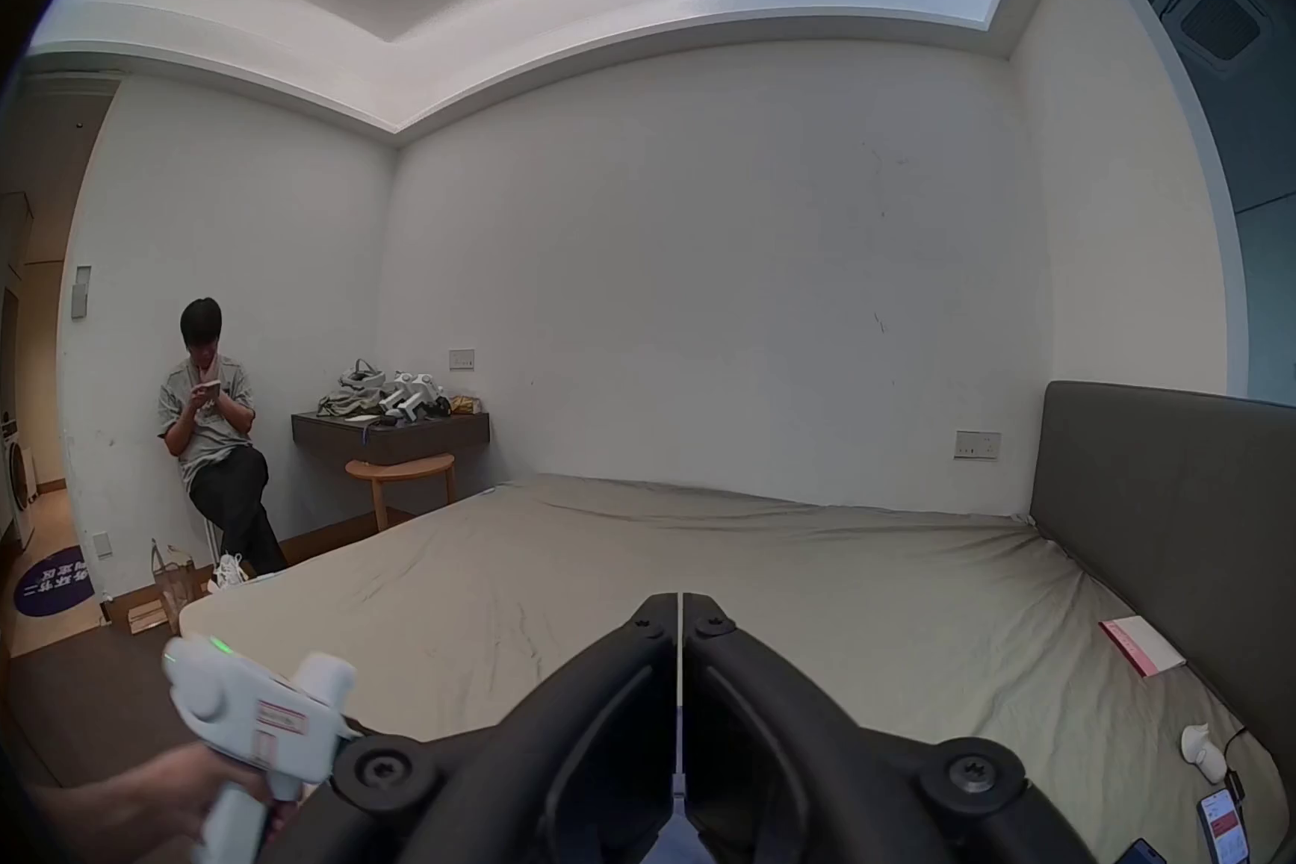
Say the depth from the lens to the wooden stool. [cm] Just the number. 119.8
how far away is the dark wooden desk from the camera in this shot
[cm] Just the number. 142.5
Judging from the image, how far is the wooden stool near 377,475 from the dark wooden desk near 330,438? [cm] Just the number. 54.5
